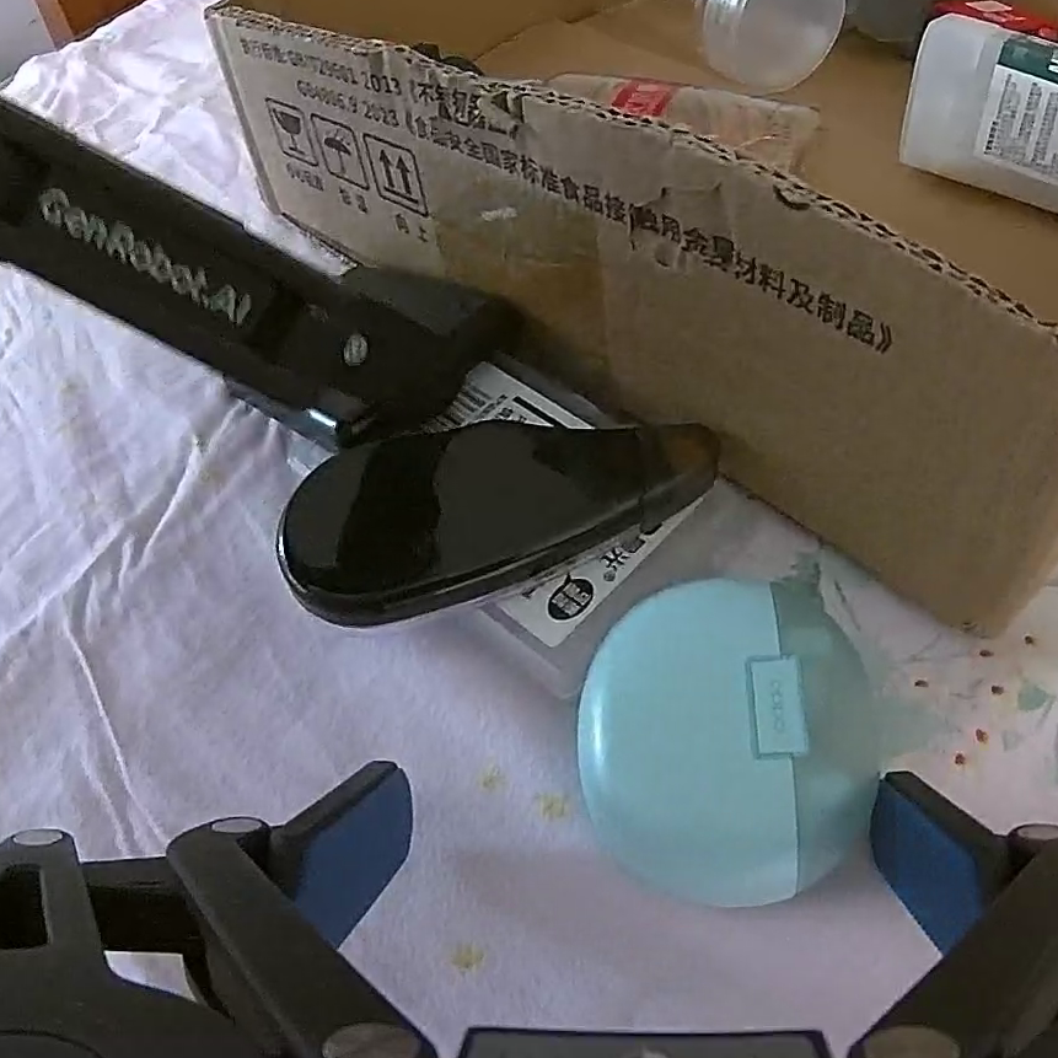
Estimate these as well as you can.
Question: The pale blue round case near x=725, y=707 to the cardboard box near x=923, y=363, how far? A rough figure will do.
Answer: About 6 cm.

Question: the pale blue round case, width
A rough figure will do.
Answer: About 4 cm.

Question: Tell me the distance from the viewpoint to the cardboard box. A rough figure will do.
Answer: About 13 cm.

